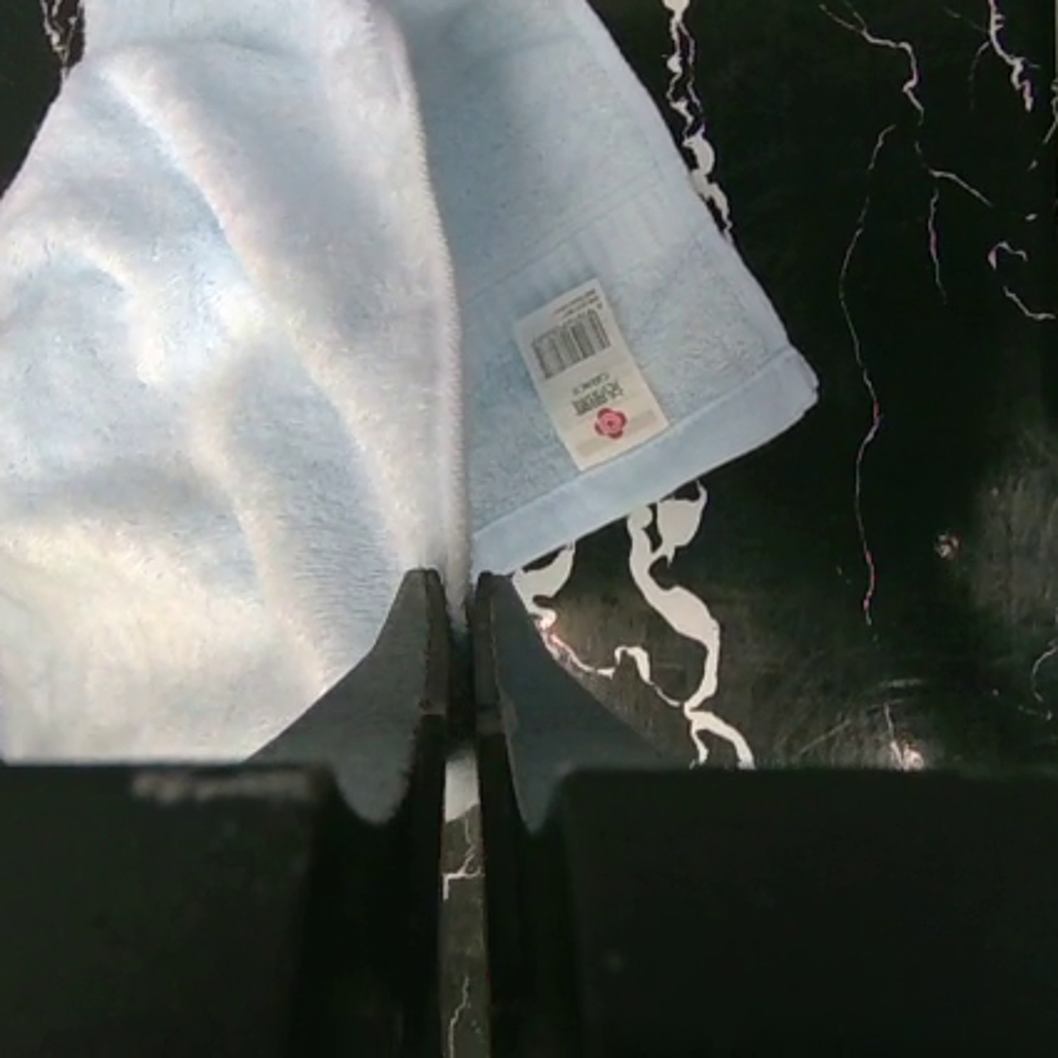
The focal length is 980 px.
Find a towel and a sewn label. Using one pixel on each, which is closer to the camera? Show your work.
Towel: at (212, 384), depth ~ 21.0 cm
Sewn label: at (601, 404), depth ~ 28.7 cm
Comparison: 21.0 < 28.7
Closer to the camera: towel
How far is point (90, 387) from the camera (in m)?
0.228
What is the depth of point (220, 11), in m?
0.223
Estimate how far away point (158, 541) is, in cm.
20.9
